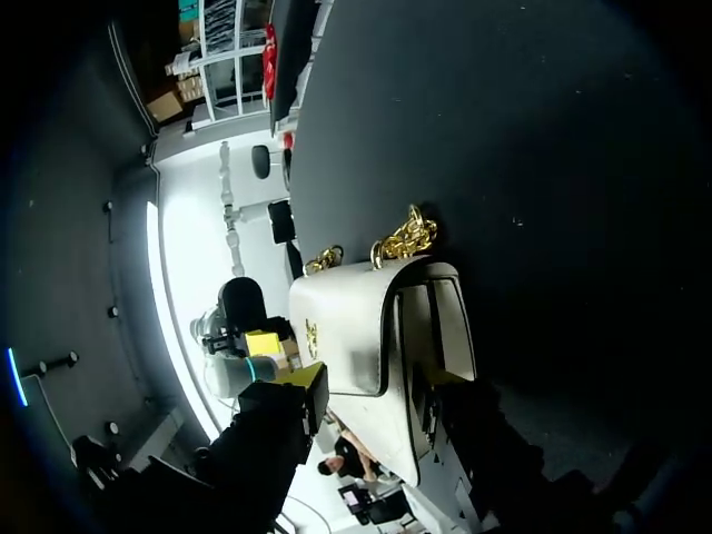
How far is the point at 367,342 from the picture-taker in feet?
0.334

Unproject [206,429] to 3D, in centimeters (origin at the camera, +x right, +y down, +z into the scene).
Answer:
(-220.4, 207.8, 209.9)

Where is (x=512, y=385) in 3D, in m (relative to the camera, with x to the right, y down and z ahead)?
(0.070, 0.054, 0.091)

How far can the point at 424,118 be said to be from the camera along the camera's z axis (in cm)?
10.2

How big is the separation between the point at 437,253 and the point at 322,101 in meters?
0.251

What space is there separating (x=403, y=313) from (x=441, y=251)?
45 millimetres

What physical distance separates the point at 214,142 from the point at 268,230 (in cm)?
167.0

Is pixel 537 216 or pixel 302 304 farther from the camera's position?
pixel 302 304

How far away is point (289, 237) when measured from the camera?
1674mm

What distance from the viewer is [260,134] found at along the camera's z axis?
8.945ft

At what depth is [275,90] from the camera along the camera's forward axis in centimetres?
69.6

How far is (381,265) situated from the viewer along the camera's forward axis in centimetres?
12.0

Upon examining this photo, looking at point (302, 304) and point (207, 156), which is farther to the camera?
point (207, 156)

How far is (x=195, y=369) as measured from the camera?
7.640ft

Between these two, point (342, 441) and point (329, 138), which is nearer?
point (329, 138)

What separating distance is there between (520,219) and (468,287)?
4.6 cm

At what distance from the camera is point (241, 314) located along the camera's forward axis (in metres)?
0.315
